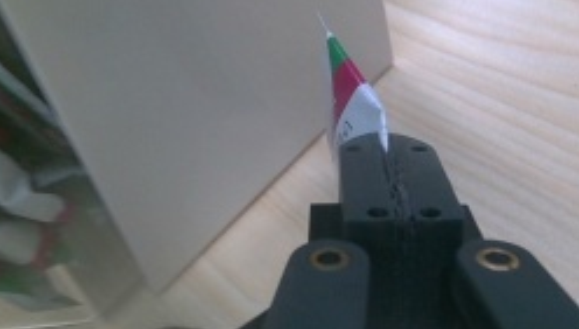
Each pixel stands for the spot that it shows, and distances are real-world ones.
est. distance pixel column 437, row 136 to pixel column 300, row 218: 5.7 centimetres.
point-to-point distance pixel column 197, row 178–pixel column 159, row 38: 4.9 centimetres.
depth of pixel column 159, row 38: 12.9 centimetres.
